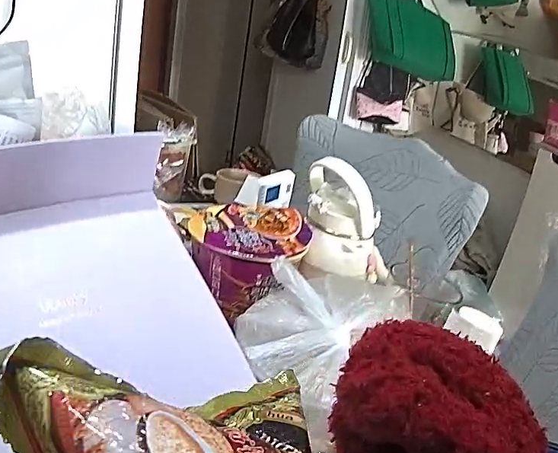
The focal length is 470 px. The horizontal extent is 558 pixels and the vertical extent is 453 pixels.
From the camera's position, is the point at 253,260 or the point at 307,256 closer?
the point at 253,260

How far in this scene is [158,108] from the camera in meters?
1.157

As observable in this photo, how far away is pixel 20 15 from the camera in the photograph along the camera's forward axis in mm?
704

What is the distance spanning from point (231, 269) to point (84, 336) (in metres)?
0.205

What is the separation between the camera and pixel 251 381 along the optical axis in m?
0.318

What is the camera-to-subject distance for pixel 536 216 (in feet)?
5.297

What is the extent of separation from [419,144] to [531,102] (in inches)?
77.87

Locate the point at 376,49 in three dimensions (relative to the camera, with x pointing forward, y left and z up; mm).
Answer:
(1808, -421, 736)

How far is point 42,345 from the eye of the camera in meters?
0.079

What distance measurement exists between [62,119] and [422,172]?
1.852 ft

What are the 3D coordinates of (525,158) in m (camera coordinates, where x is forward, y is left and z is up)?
(2.391, -1.408, 0.453)

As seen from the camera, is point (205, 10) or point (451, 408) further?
point (205, 10)

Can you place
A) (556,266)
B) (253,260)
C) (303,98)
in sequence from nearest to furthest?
(253,260) < (556,266) < (303,98)

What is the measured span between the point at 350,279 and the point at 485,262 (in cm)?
173.5

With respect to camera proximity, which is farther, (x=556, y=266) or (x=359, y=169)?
(x=359, y=169)

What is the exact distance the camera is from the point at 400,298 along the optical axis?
404mm

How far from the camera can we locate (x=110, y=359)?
0.895ft

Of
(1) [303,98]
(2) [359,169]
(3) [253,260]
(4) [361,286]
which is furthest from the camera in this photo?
(1) [303,98]

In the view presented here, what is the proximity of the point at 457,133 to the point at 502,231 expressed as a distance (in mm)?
641

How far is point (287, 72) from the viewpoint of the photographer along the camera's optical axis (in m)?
2.371

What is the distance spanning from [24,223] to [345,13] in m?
1.853

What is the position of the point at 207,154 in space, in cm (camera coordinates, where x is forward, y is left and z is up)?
(344.8, 51.2, 54.6)

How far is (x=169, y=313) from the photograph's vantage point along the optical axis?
1.044 ft
